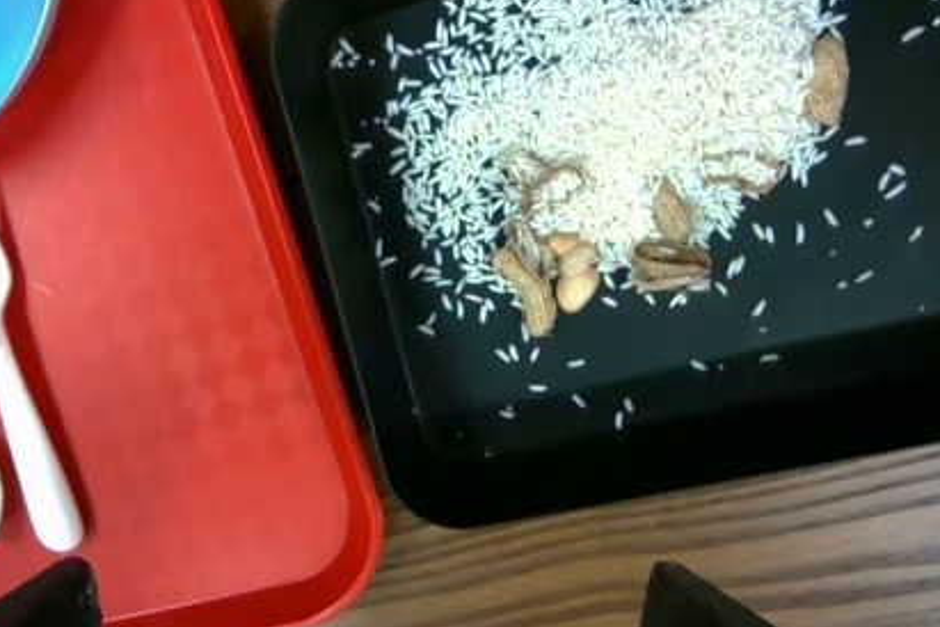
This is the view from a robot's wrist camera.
[INFO] forward fingertip travel left to the black tray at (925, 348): 15.7 centimeters
[INFO] lateral correction for the black tray: right
